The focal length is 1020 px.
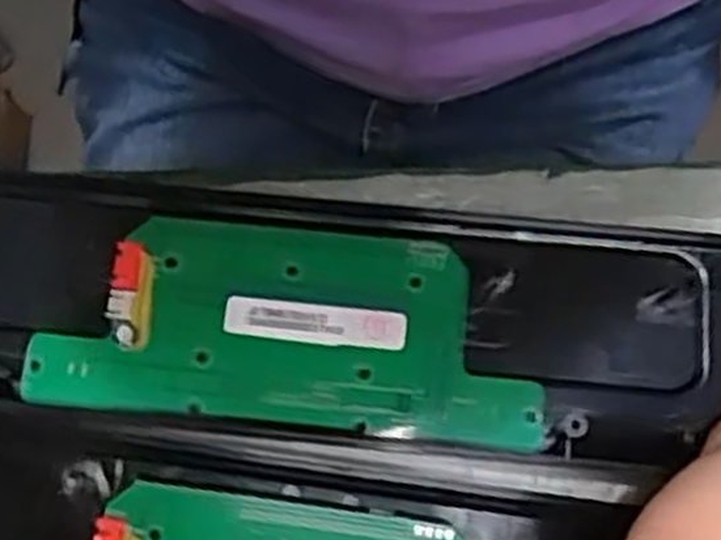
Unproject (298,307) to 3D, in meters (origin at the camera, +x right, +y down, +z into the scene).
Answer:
(-0.017, 0.010, 0.280)

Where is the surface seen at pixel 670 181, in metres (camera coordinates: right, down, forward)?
(0.092, -0.026, 0.304)

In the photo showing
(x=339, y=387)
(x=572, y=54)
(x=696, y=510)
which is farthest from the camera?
(x=572, y=54)

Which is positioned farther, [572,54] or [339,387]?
[572,54]

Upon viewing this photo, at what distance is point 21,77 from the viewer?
1.13 meters

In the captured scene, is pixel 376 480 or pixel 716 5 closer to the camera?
pixel 376 480

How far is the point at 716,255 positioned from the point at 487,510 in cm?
9.5

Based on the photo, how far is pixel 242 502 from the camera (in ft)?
0.89

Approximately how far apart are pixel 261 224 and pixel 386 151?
7.08 inches

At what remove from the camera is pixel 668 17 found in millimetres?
468

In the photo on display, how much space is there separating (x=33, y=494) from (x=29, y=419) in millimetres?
20

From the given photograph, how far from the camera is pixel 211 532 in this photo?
0.27 meters

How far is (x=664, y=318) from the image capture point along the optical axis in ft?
0.95

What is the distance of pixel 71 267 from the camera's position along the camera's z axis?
0.29 m

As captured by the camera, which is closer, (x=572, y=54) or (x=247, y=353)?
(x=247, y=353)

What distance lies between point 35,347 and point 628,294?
0.17 meters

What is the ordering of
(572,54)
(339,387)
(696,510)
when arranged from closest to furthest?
1. (696,510)
2. (339,387)
3. (572,54)

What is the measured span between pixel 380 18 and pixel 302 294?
0.582 feet

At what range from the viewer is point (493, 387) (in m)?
0.28

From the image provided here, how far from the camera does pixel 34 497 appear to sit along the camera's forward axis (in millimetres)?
274

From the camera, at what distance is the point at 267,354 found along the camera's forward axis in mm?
277

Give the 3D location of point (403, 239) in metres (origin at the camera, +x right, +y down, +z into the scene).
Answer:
(0.012, -0.008, 0.284)

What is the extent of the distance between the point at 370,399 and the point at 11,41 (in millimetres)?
989
